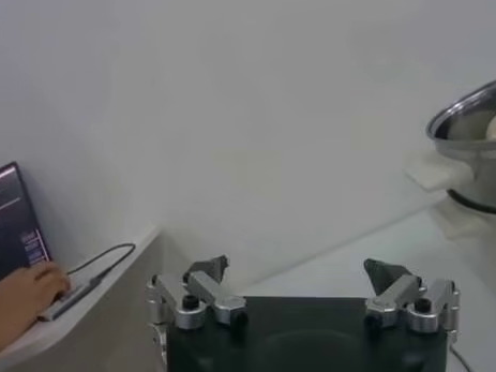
1. i wonder if the handle at x=437, y=172 is wider than 32 millimetres
Yes.
